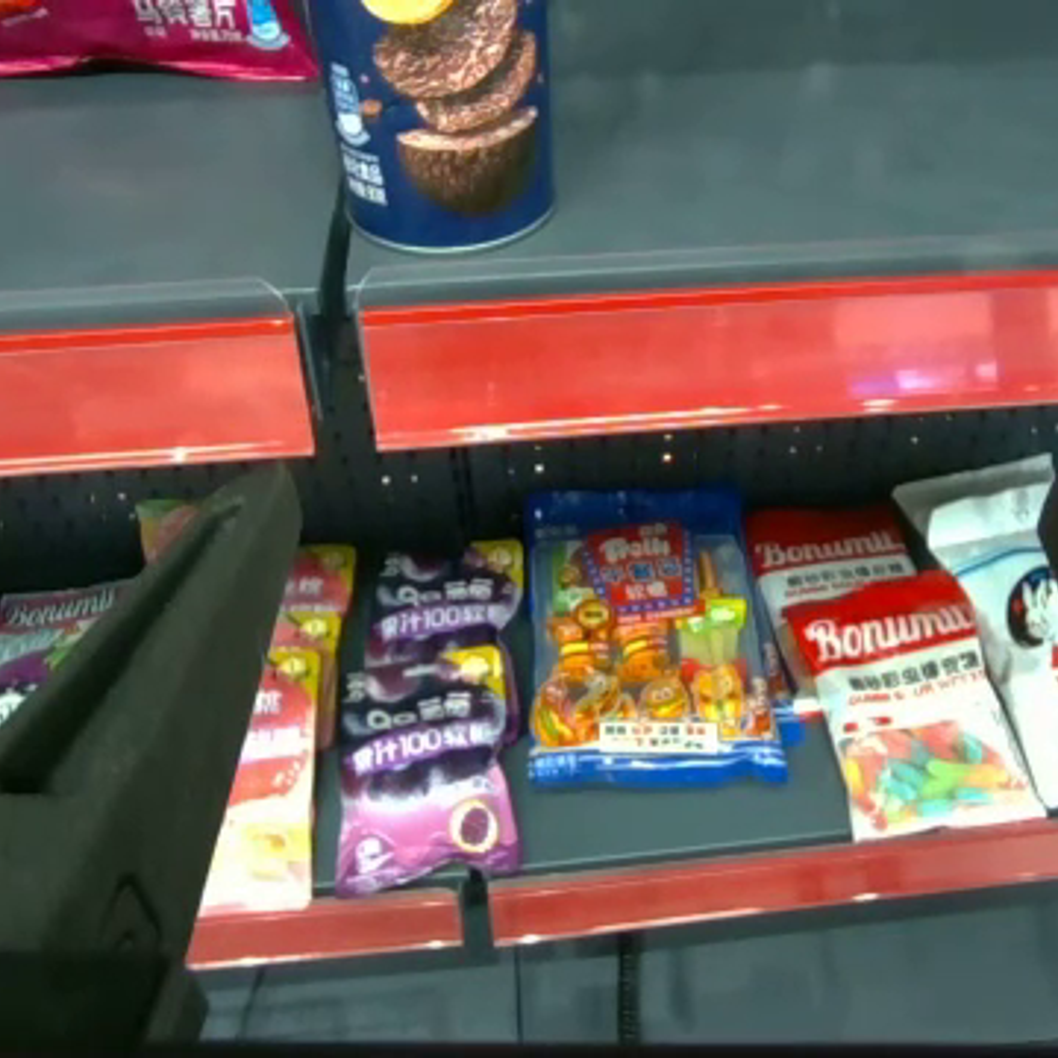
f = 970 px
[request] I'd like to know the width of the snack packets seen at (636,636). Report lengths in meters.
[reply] 0.152 m.
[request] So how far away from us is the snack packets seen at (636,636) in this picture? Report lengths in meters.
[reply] 0.657 m.
